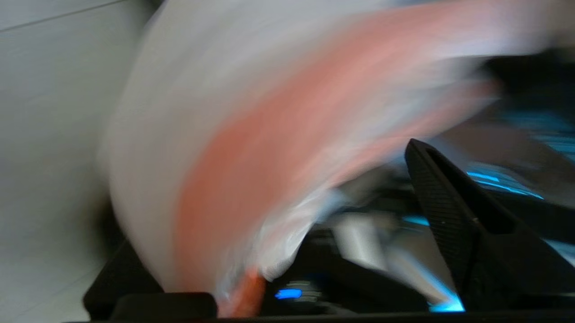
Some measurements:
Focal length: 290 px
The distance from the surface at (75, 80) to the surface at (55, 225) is 13.3 inches.
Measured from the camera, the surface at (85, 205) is 24.6 inches away.
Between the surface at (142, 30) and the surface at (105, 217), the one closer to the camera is the surface at (142, 30).
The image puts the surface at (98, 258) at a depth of 29.3 inches.
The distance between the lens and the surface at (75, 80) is 18.2 inches.
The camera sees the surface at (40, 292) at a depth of 27.5 inches.
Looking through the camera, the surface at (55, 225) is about 24.0 inches away.
